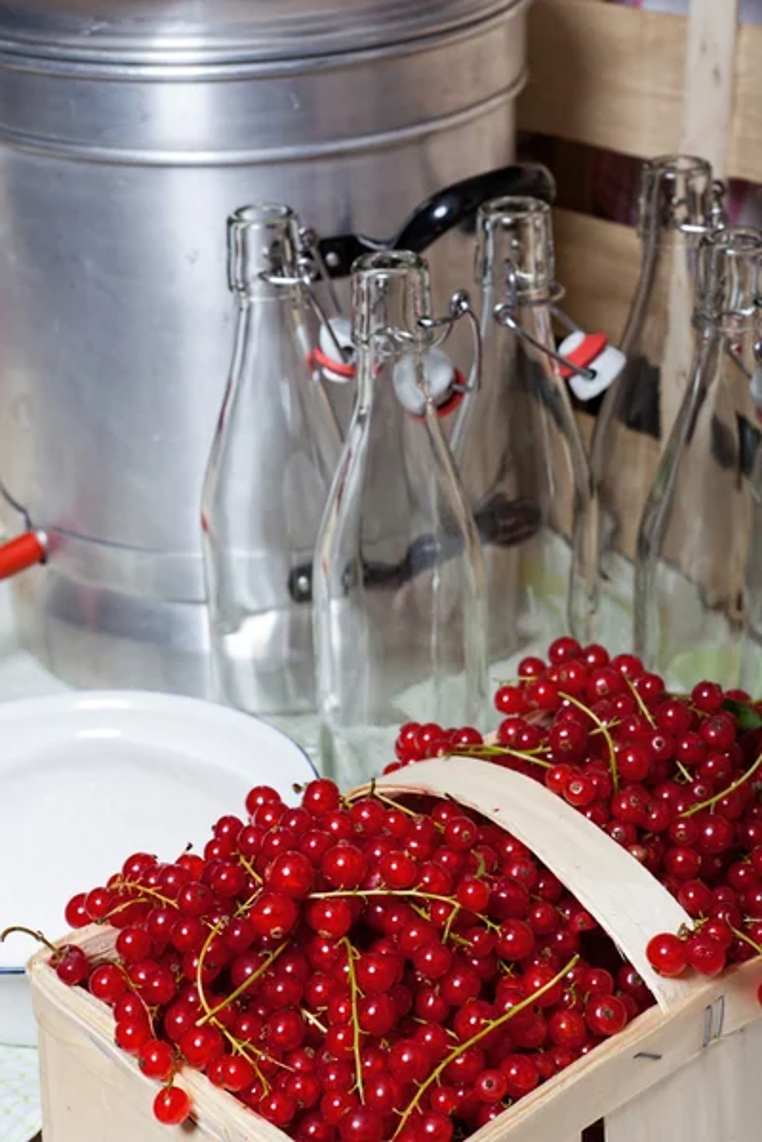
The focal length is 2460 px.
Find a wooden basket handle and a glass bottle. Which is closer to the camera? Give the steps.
Wooden basket handle: pixel (562, 857), depth ≈ 98.2 cm
Glass bottle: pixel (397, 541), depth ≈ 126.0 cm
Compare the depths: 98.2 < 126.0
Closer to the camera: wooden basket handle
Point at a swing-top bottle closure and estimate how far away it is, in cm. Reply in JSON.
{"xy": [538, 286], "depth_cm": 127.1}
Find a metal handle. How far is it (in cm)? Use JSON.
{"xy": [441, 214], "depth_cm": 128.6}
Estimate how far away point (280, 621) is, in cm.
137.4
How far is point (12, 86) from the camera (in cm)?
128.7
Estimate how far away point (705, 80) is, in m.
1.459
